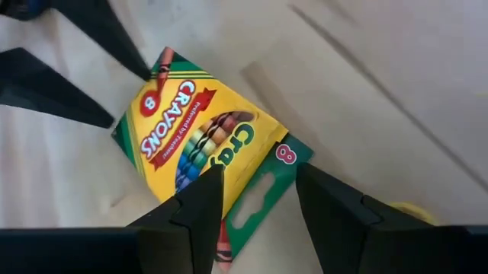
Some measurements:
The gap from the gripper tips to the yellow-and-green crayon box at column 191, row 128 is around 4.4 cm.
